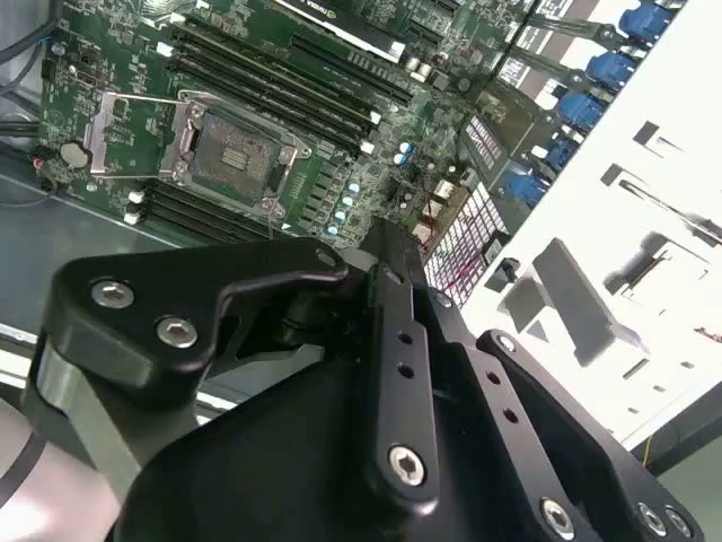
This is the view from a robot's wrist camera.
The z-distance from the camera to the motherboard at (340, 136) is 331 mm.
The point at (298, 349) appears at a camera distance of 113 mm.
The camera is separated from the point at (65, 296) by 69 mm.
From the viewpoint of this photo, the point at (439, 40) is 292 mm away.
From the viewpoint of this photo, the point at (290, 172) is 348 mm away.
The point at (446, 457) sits 78 mm from the camera.
